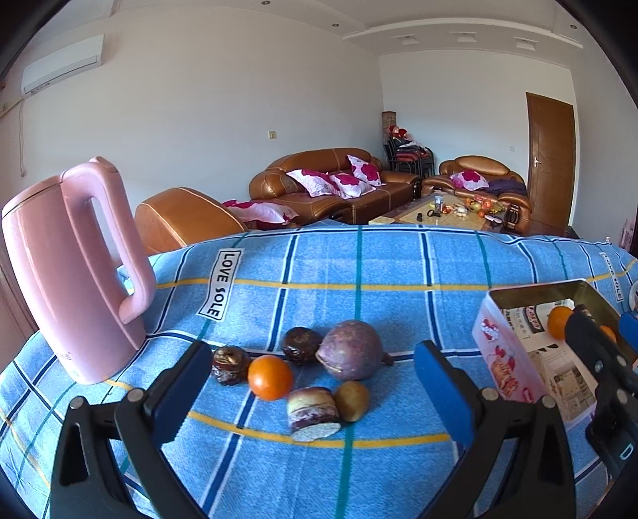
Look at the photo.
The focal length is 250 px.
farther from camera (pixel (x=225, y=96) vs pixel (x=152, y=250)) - Pixel (x=225, y=96).
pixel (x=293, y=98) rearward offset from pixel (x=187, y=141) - 61 centimeters.
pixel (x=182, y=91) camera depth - 150 centimeters.
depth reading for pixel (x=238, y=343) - 23 centimeters.
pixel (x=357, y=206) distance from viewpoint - 209 centimeters.
